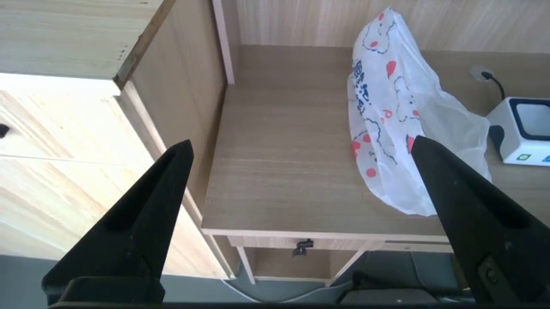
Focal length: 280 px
Could you work out the distance between point (407, 188) and the counter at (275, 154)?
=> approximately 22.9 centimetres
What is the distance between the camera and the counter at (275, 154)?
=> approximately 53.4 centimetres
How much distance separates the camera from point (33, 209)?
=> approximately 58.0 centimetres
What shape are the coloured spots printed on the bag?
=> Roundish, like dots or balloons
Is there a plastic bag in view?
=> Yes, there's a plastic bag lying on the wooden surface.
From where this photo was taken, how far away is point (407, 188)?
=> approximately 44.9 centimetres
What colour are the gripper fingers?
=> Black
